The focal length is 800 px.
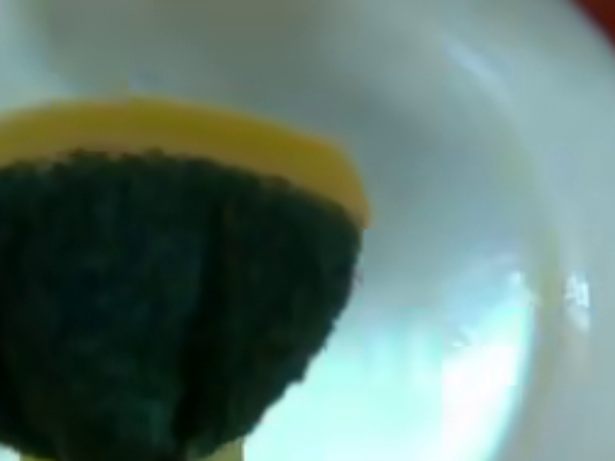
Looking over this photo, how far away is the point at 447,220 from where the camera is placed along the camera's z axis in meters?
0.153

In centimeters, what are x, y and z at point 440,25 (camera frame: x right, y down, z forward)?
(2.1, -3.4, 13.9)

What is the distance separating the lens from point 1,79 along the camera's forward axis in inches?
4.69

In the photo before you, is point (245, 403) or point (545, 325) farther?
point (545, 325)

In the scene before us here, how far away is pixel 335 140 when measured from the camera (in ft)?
0.463

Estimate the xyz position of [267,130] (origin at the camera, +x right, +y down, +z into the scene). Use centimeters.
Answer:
(-0.7, -1.7, 13.7)

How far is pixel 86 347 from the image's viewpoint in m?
0.079

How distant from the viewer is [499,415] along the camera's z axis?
17.3 cm

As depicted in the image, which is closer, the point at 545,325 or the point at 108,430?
the point at 108,430

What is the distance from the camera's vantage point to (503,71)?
0.146 metres

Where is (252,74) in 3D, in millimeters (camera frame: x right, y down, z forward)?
(-9, -26, 133)

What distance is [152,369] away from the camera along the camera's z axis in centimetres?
8.1

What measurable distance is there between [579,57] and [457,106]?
24 mm

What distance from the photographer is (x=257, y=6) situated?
5.05 inches

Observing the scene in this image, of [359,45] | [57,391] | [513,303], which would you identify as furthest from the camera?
[513,303]

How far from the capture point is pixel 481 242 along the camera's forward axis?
6.19 inches

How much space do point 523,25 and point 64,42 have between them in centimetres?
7.8

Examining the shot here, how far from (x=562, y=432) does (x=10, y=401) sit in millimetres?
131

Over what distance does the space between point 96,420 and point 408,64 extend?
0.283 ft

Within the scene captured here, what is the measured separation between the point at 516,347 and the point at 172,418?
0.335 feet

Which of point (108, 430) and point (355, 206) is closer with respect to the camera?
point (108, 430)

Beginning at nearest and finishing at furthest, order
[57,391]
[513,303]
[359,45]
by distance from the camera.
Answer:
[57,391] < [359,45] < [513,303]
